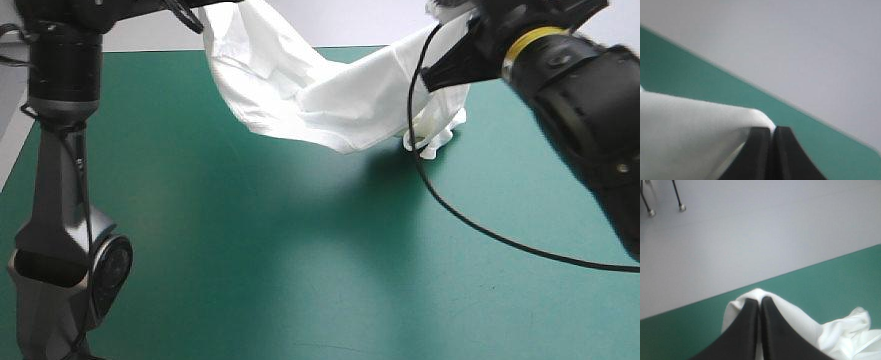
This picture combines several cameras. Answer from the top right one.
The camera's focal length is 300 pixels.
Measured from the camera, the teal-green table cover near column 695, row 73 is 27.7 in away.
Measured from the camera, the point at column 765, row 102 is 29.0 in away.
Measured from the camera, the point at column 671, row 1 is 70.9 in away.
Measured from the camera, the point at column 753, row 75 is 66.4 in away.
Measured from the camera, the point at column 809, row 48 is 81.4 in away.
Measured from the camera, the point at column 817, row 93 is 71.6 in away.
